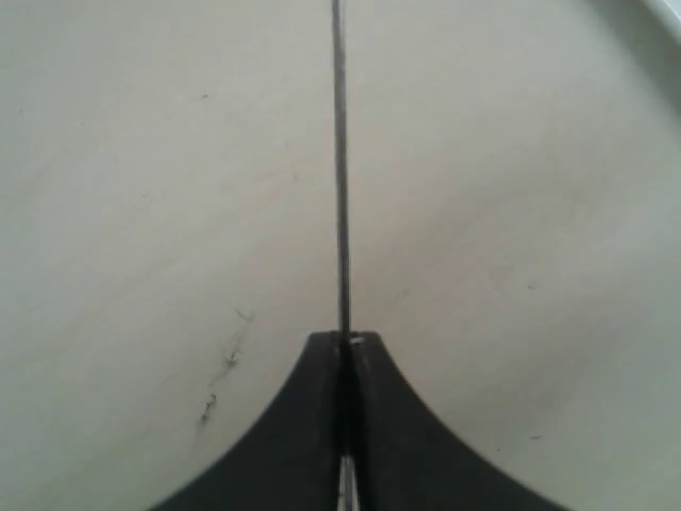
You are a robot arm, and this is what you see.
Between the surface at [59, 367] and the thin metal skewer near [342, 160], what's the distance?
16.9 centimeters.

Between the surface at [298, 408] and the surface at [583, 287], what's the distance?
18.7 centimeters.

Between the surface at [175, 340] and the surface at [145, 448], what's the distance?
5.2 centimeters.

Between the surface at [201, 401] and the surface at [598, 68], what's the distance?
23.7 centimeters.

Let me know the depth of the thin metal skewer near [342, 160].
24.7 centimeters.

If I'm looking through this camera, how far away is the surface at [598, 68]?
23.8 centimeters.

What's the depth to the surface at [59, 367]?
25.6 centimeters.

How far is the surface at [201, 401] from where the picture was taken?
24.7 centimeters.

